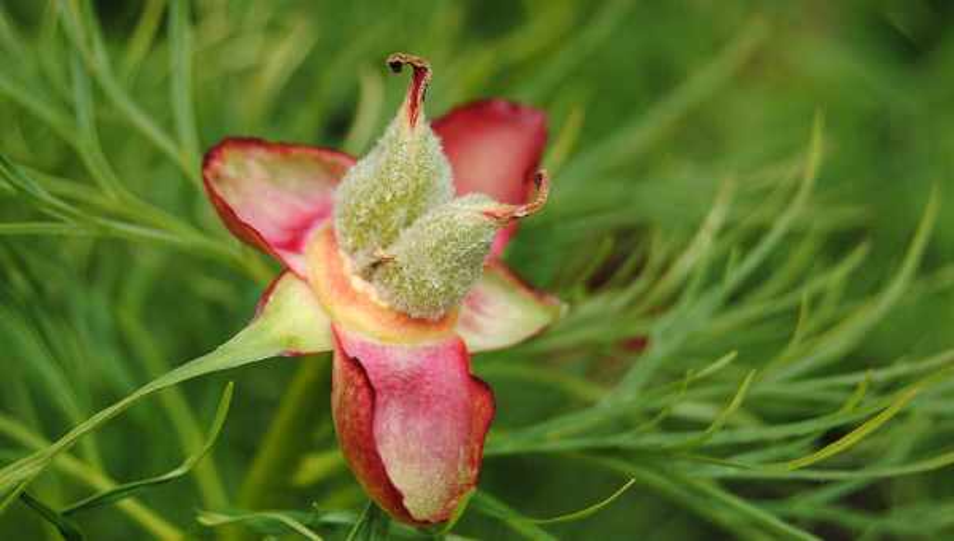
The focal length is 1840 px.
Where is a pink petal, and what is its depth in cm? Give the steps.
Position in the image: (411, 422)
Edges: (356, 333), (449, 517)
Size in the image = √((449 − 356)² + (517 − 333)²) = 206 px
Actual size ≈ 1.9 cm
Depth = focal length × actual size ÷ size in the image = 1840 × 1.9 ÷ 206 = 17.0 cm
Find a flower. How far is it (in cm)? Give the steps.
Position in the image: (401, 277)
Edges: (388, 61), (433, 522)
Size in the image = √((433 − 388)² + (522 − 61)²) = 463 px
Actual size ≈ 4.6 cm
Depth = focal length × actual size ÷ size in the image = 1840 × 4.6 ÷ 463 = 18.3 cm
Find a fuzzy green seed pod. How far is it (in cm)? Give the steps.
Position in the image: (393, 177)
Edges: (356, 269), (430, 70)
Size in the image = √((430 − 356)² + (269 − 70)²) = 212 px
Actual size ≈ 2.1 cm
Depth = focal length × actual size ÷ size in the image = 1840 × 2.1 ÷ 212 = 18.2 cm
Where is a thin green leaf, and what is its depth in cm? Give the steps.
Position in the image: (164, 476)
Edges: (64, 514), (234, 385)
Size in the image = √((234 − 64)² + (514 − 385)²) = 213 px
Actual size ≈ 2.0 cm
Depth = focal length × actual size ÷ size in the image = 1840 × 2.0 ÷ 213 = 17.3 cm
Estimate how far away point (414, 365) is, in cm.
17.9
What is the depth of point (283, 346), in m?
0.175
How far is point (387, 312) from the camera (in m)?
0.184
